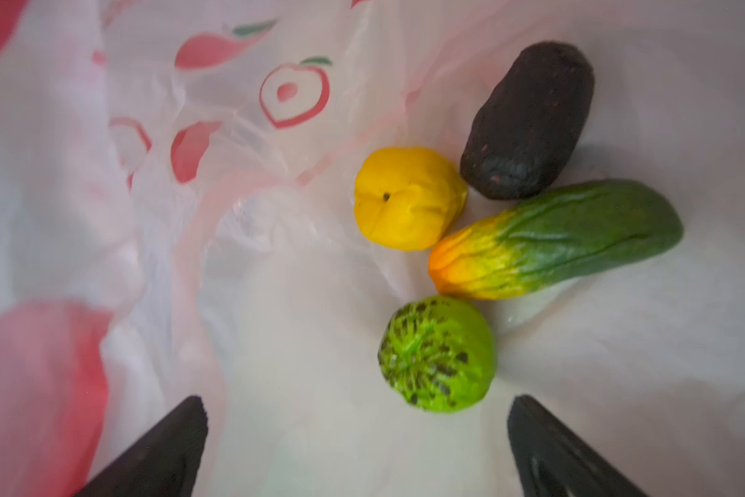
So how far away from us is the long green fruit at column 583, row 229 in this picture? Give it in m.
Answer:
0.154 metres
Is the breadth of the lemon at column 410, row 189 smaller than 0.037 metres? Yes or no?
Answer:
No
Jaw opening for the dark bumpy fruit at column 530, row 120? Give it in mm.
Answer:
53 millimetres
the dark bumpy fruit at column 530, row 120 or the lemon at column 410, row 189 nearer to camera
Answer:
The dark bumpy fruit
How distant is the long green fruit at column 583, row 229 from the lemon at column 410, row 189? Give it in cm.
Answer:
9.3 centimetres
